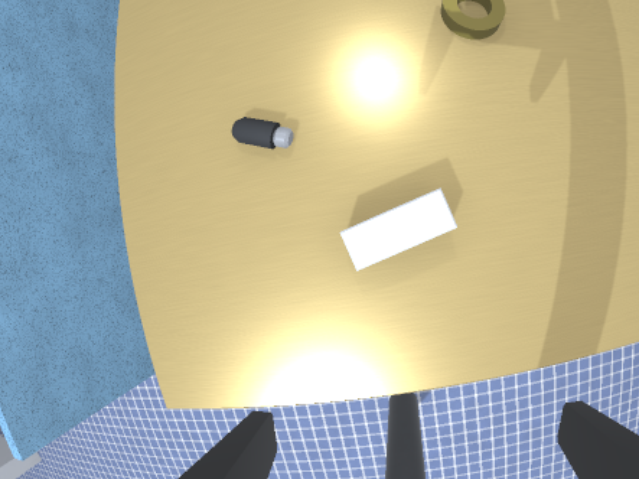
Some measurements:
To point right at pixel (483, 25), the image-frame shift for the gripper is up.
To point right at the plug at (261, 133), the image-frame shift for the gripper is up.
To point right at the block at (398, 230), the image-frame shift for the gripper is up.
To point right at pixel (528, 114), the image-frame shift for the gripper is up.
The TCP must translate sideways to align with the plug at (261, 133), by 111 millimeters left.
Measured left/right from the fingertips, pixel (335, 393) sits 54 millimeters left.
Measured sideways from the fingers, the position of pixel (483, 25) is 78 millimeters right.
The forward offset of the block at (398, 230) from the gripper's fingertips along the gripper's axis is 185 millimeters.
